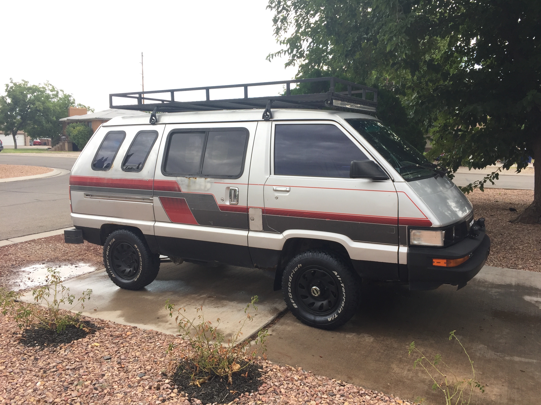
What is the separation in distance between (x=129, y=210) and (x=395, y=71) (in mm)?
6934

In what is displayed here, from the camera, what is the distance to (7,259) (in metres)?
7.18

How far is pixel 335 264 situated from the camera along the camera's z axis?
171 inches

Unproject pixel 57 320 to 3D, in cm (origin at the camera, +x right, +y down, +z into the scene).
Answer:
(-207, 115, 438)

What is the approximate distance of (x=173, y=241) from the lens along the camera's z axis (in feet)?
17.5

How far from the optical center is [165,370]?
3.63 m

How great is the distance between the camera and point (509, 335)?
14.2 feet

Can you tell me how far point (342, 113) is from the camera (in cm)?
467

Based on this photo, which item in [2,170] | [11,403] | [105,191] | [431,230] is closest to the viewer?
[11,403]

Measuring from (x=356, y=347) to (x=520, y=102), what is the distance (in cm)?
566

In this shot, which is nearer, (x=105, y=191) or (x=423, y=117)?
(x=105, y=191)

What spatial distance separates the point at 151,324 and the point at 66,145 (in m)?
52.2

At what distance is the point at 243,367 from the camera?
11.6ft

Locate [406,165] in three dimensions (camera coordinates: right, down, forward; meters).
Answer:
(1.33, -0.36, 4.42)

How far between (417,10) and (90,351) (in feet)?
26.7

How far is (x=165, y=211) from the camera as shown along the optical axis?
531 centimetres

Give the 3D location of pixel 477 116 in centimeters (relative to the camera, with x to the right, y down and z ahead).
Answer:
(372, -155, 810)

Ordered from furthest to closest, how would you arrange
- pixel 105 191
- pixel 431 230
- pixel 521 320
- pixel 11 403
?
pixel 105 191 > pixel 521 320 > pixel 431 230 > pixel 11 403

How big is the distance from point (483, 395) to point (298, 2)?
32.3 ft

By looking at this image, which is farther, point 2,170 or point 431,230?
point 2,170

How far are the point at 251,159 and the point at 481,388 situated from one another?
2.92m

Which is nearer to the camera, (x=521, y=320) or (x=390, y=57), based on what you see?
(x=521, y=320)

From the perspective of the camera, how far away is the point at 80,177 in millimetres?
5918
